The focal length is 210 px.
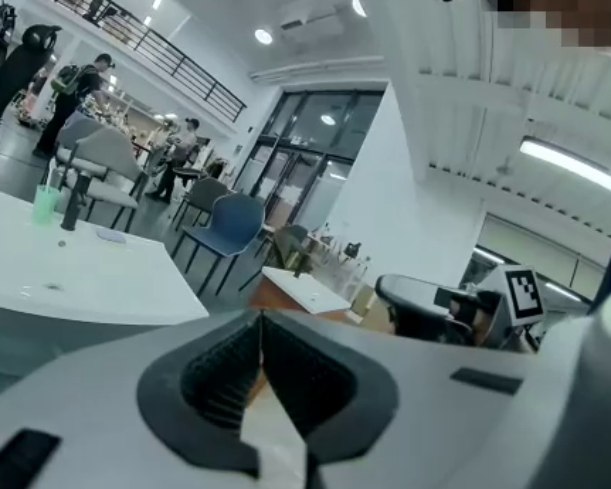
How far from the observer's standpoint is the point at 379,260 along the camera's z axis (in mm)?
3405

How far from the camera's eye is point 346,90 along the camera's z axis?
4.552 m

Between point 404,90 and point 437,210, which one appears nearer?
point 404,90

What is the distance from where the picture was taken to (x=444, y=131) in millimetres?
2252

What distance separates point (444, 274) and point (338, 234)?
5.496 ft

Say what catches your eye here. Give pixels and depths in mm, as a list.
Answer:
- soap [111, 234]: 504 mm

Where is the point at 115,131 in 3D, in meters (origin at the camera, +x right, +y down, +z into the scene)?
(-1.245, -0.720, 0.930)

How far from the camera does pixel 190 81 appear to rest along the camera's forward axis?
4211 millimetres

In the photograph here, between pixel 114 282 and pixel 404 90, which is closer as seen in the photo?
pixel 114 282

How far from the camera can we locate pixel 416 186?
3.300 meters

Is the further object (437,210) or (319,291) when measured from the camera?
(437,210)

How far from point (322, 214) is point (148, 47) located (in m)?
6.090

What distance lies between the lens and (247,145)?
214.60 inches

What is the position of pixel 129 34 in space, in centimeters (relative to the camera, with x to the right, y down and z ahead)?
(-406.0, -499.5, 245.2)

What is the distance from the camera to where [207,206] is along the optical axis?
2.311 metres

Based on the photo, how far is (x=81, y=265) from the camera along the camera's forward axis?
340mm

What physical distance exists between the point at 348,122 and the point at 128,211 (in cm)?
470.7

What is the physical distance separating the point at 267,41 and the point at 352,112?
3.020 meters
